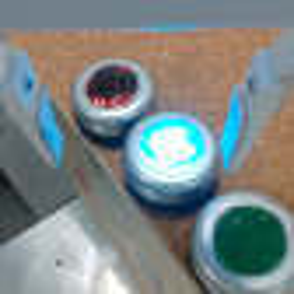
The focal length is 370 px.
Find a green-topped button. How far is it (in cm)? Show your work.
Location: (250, 239)
Endpoints: (250, 208), (250, 274)
Size in the image = 274 − 208 = 66 px
Actual size ≈ 3.8 cm
Depth = focal length × actual size / size in the image = 370 × 3.8 / 66 = 21.3 cm
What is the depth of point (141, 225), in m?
0.298
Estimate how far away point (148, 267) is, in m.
0.409
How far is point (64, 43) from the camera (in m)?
0.381
